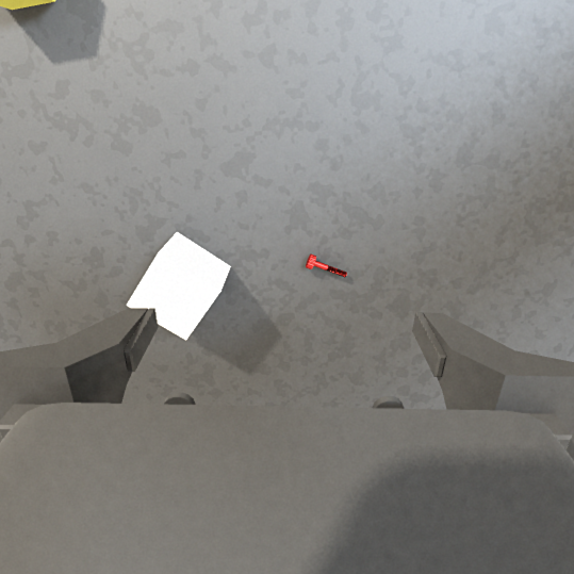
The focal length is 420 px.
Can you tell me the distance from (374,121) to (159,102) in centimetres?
9.3

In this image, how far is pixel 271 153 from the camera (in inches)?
7.45

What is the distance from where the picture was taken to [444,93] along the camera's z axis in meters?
0.18

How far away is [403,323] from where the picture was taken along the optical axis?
22.2 centimetres

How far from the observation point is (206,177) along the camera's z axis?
194 mm

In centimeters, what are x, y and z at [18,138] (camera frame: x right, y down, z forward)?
(-12.0, -6.6, 18.9)

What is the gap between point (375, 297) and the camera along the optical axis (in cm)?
21.7

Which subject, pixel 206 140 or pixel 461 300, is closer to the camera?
pixel 206 140

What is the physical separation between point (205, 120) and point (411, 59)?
9.0 centimetres

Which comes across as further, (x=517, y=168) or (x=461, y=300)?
(x=461, y=300)

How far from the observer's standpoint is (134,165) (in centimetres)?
19.2

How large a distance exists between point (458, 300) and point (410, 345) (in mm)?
34

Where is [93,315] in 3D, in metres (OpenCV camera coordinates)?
(-0.103, 0.015, 0.224)

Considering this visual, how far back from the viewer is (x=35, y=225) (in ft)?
0.67

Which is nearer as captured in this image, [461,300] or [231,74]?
[231,74]

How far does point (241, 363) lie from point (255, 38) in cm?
15.7

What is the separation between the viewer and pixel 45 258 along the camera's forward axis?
21.2cm
